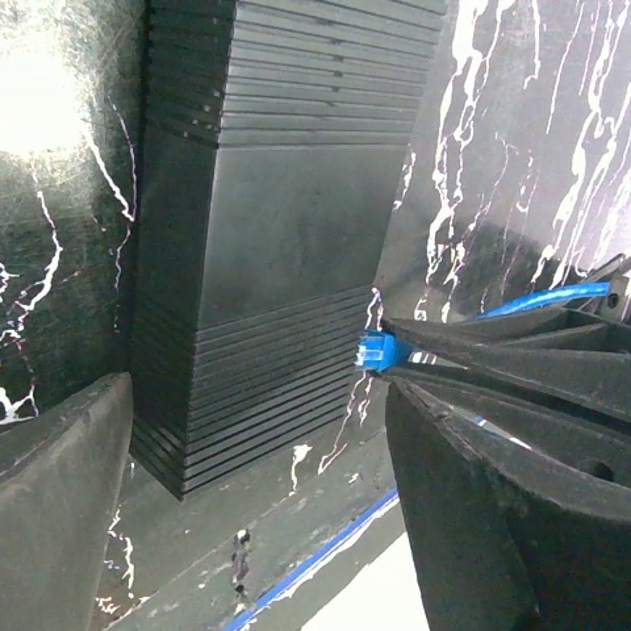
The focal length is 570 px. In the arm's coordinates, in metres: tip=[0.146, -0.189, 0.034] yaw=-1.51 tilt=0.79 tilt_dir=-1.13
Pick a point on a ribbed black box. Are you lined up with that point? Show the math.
Ribbed black box: at (285, 78)
Going straight down, the gripper lands at: (256, 388)
Error right in the image: about 0.009 m
Error up in the image: about 0.076 m
Image right, in the arm's axes = (cos(yaw), sin(yaw)) = (cos(-1.51), sin(-1.51)) = (0.061, -0.998)
Image up, in the arm's axes = (-sin(yaw), cos(yaw)) = (0.998, 0.061)
Move = error right * image right + error up * image up = 0.009 * (0.061, -0.998) + 0.076 * (0.998, 0.061) = (0.076, -0.004) m
New position = tip + move = (0.146, -0.189) + (0.076, -0.004) = (0.222, -0.193) m
Distance to move = sqrt(0.076^2 + (-0.004)^2) = 0.076 m
Lined up (within 0.02 m)? 0.076 >= 0.02, so no
